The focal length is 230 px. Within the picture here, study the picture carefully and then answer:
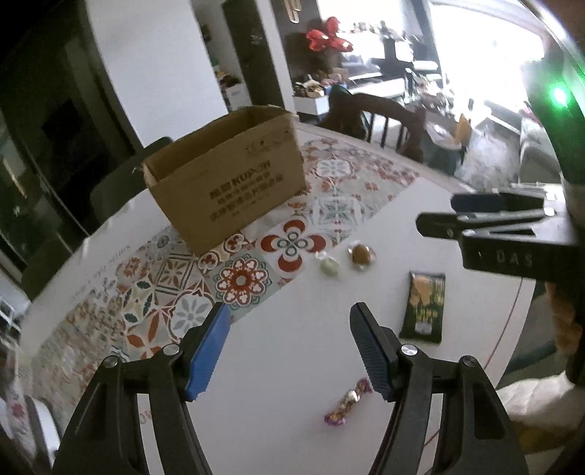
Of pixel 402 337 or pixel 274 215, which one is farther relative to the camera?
pixel 274 215

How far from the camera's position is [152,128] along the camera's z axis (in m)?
1.026

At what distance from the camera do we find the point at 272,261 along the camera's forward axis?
0.316 meters

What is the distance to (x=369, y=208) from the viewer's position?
342 millimetres

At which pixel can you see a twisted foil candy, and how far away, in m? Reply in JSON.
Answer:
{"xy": [347, 402], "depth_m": 0.174}

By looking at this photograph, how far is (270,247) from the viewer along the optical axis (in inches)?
13.07

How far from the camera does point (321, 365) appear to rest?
21.4 centimetres

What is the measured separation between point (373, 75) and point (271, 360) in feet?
12.376

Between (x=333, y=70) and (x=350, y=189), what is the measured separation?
264.1cm

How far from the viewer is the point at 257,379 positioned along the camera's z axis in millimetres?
216

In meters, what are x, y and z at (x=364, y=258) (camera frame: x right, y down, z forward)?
(0.095, 0.013, 0.275)

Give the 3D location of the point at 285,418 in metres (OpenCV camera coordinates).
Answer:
(-0.004, 0.175, 0.183)

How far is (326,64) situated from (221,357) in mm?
2953

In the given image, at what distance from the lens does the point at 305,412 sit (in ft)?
0.604

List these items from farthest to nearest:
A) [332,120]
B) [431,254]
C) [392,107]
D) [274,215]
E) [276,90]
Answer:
[276,90] > [332,120] > [392,107] > [274,215] > [431,254]

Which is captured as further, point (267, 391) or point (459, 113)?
point (459, 113)

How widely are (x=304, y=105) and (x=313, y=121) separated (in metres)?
0.227

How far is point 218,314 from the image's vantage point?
9.9 cm
